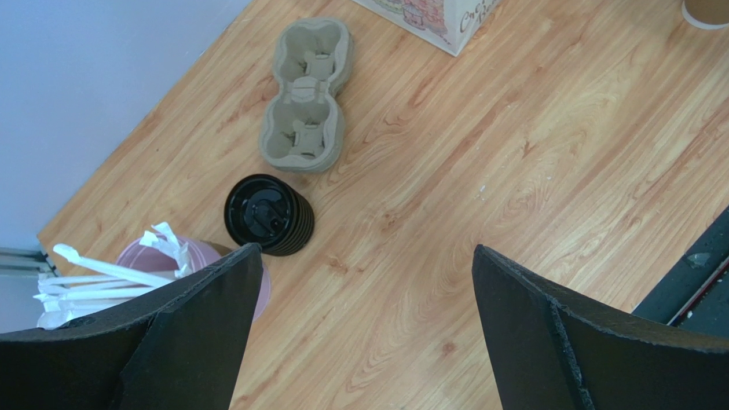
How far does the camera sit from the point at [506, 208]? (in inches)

About 18.1in.

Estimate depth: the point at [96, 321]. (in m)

The depth is 0.075m.

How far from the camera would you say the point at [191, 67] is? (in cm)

I'd estimate 62.8cm.

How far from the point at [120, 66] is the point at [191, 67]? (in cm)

It's about 10.9cm.

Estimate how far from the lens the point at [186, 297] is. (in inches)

It's roughly 3.6in from the lens.

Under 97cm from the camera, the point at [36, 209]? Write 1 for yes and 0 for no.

1

